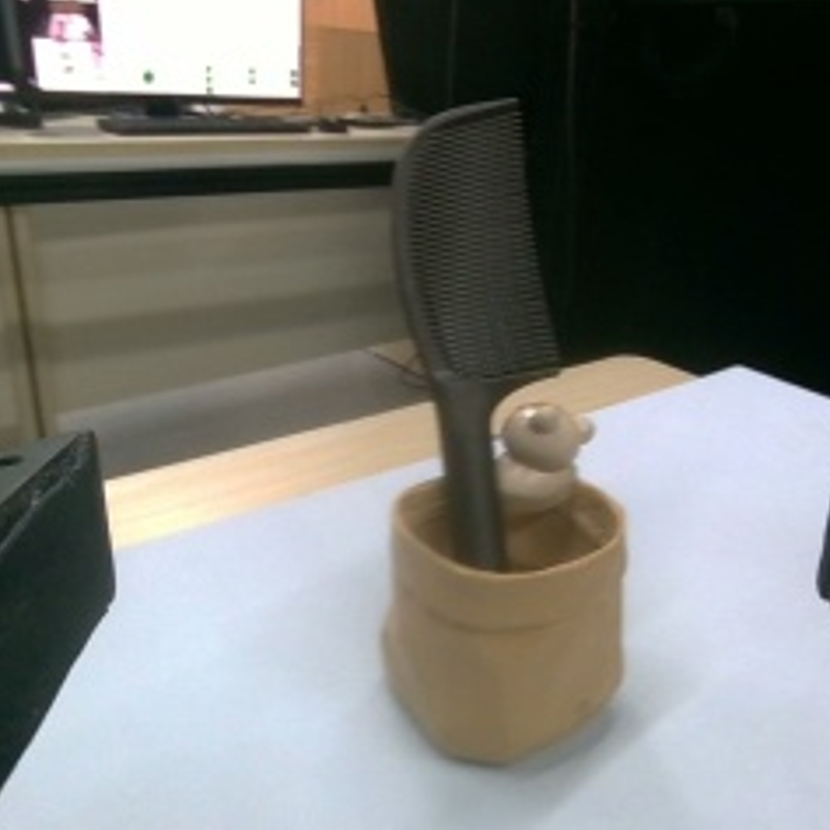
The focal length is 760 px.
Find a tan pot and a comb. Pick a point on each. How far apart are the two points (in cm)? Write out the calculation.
Tan pot: at (499, 639), depth ~ 22.0 cm
Comb: at (467, 278), depth ~ 25.5 cm
Offset in the image plane ~ 11.1 cm
Depth offset = 25.5 - 22.0 = 3.5 cm
Straight-line distance = sqrt(offset in the image plane**2 + depth offset**2) = sqrt(11.1**2 + 3.5**2) = 11.6 cm
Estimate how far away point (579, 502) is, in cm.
26.4
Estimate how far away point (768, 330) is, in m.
1.041
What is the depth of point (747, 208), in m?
1.043
